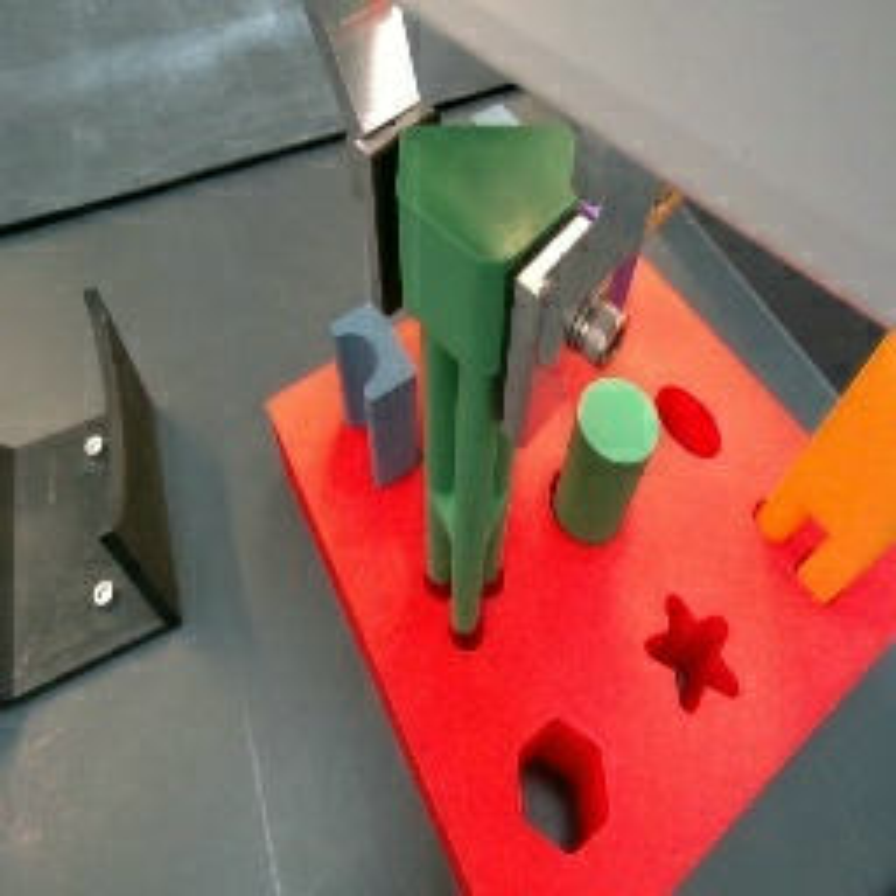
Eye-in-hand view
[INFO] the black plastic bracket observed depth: 0.294m
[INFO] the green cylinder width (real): 0.028m
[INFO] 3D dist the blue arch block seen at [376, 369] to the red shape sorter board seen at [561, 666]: 0.123m
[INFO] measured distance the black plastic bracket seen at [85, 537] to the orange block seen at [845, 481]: 0.360m
